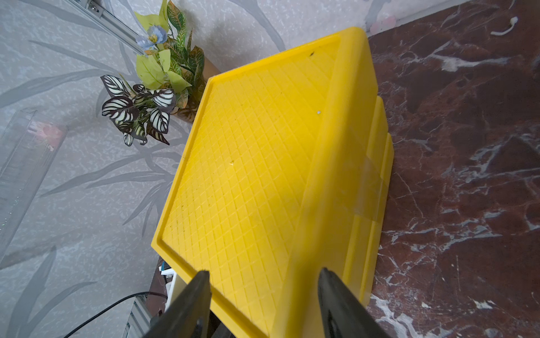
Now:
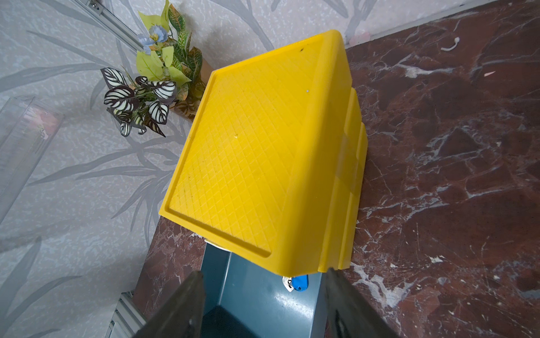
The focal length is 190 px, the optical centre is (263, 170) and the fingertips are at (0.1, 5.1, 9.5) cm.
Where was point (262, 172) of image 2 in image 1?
[260, 218]
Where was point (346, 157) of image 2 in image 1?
[368, 185]
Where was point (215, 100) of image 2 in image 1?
[211, 114]
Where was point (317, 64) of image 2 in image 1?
[331, 77]
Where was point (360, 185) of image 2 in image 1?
[384, 205]
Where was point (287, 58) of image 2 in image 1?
[293, 65]
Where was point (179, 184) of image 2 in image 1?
[172, 213]
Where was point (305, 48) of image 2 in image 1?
[316, 52]
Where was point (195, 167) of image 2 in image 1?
[188, 195]
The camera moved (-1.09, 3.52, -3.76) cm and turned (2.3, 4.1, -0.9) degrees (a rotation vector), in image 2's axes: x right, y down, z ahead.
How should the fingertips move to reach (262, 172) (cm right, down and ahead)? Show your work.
Match in image 1: (260, 218)
Lens distortion: small
With the camera's turn undone = (260, 218) rotated by (-2.3, -4.1, 0.9) degrees = (245, 226)
Disparity in y = 226 − 172 = 54 px
Pixels from centre = 226 − 170 = 56 px
Depth = (focal length × move down − pixels from centre × move ahead) / disparity = (190 × 3.52 − 56 × (-3.76)) / 54 = (668.8 − (-210.56)) / 54 = 879.36 / 54 = 16.3 cm
Right of the camera = (x − centre x) × depth / focal length = (262 − 263) × 16.3 / 190 = -0.1 cm
Down from the camera = (y − centre y) × depth / focal length = (172 − 170) × 16.3 / 190 = 0.2 cm
From the fingertips = (right, down, depth) − fingertips = (-0.1, 0.2, 16.3) − (0.1, 5.1, 9.5) = (-0.2, -4.9, 6.8) cm
If I closed now, would that point be between the fingertips? no
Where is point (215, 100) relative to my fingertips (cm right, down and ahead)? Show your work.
Match in image 1: (211, 114)
Lens distortion: small, but non-square pixels can throw off triangulation
Estimated depth ≈ 25.4 cm
Right of the camera ≈ -6.4 cm
Down from the camera ≈ -8.7 cm
From the fingertips = (right, down, depth) − fingertips = (-6.4, -8.7, 25.4) − (0.1, 5.1, 9.5) = (-6.5, -13.8, 15.9) cm
If I closed now, would that point be between the fingertips? no
